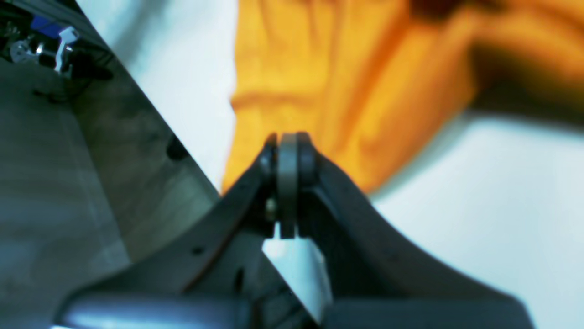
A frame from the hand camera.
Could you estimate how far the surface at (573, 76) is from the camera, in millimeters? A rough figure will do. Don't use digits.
ninety-three millimetres
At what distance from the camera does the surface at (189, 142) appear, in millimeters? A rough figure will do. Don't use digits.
one hundred ninety-one millimetres
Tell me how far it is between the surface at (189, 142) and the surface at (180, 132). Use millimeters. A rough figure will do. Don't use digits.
fourteen millimetres
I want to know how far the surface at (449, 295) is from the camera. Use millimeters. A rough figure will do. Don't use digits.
forty-seven millimetres
